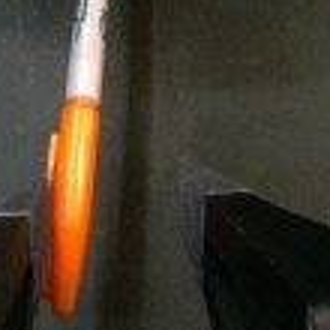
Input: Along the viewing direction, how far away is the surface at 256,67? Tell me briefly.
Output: Looks like 21.1 centimetres.
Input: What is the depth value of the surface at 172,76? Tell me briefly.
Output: Close to 20.7 centimetres.
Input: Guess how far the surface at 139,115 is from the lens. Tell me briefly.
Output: Somewhere near 20.4 centimetres.
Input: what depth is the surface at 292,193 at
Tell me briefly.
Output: Approximately 20.7 centimetres.
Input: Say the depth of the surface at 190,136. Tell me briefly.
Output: Its depth is about 20.5 centimetres.
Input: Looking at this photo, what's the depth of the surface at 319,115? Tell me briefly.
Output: I'd say 21.2 centimetres.
